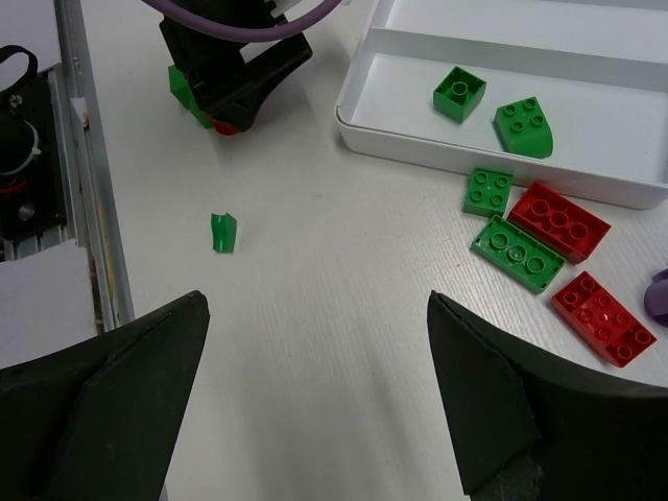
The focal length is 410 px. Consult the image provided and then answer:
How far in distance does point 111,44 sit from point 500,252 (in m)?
0.502

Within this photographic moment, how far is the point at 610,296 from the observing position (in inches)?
11.27

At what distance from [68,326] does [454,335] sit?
40.6 cm

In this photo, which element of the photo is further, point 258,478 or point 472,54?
point 472,54

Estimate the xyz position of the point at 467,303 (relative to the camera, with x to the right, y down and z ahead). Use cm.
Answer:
(10.6, 3.7, 32.6)

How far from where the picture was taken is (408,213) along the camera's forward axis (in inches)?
13.97

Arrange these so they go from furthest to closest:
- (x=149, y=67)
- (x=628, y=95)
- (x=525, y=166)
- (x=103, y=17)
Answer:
1. (x=103, y=17)
2. (x=149, y=67)
3. (x=628, y=95)
4. (x=525, y=166)

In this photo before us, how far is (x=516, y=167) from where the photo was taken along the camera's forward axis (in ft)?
1.026

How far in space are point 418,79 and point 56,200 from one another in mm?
390

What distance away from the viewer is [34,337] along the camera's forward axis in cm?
39.9

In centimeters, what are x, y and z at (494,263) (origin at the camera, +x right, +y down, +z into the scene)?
(12.9, 0.6, 32.9)

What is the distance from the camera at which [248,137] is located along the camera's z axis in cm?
41.0

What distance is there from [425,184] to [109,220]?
1.063 ft

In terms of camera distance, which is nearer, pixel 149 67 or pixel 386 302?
pixel 386 302

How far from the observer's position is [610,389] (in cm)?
6.5

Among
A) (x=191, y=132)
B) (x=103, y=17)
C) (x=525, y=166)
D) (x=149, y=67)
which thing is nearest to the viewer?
(x=525, y=166)

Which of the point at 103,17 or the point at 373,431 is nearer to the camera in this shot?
the point at 373,431

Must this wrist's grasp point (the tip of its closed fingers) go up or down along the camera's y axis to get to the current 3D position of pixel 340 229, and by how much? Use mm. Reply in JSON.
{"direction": "up", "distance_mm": 41}

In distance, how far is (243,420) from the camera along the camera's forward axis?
33.9 cm

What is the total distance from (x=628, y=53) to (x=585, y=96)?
0.054 meters

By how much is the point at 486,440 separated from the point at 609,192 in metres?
0.288

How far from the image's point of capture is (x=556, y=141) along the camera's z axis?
338 millimetres

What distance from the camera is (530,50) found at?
13.22 inches

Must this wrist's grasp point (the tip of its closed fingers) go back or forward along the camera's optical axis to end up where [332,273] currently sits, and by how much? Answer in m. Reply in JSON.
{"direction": "forward", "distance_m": 0.206}

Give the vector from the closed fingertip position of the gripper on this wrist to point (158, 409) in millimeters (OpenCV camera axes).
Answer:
(-40, 24, -42)

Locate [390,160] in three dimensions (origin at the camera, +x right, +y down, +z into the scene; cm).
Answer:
(5.1, -8.7, 37.1)

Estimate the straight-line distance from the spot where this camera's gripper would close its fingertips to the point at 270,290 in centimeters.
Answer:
22.0
